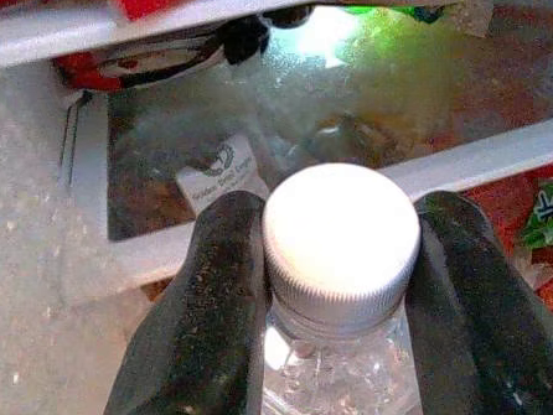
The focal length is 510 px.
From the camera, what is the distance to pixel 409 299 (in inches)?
3.55

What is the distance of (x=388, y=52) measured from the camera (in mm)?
524

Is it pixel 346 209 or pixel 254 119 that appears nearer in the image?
pixel 346 209

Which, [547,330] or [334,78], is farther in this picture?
[334,78]

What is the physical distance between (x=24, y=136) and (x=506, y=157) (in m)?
0.318

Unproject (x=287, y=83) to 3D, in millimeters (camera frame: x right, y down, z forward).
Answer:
(11, -125, 507)

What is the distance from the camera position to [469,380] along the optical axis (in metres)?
0.063

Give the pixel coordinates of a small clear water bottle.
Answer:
[334, 384]

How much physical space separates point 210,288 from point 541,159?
1.201ft

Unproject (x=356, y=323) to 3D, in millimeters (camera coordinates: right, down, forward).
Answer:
(14, 20, 87)

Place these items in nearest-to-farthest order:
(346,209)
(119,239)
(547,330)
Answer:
(547,330) → (346,209) → (119,239)

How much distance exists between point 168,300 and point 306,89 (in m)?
0.457

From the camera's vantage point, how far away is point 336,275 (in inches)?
3.20

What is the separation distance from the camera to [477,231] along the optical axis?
0.270 ft

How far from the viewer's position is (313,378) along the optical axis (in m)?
0.113

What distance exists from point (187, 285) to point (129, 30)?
0.163 meters

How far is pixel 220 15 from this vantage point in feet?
0.680

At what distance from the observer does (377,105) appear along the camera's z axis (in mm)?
490
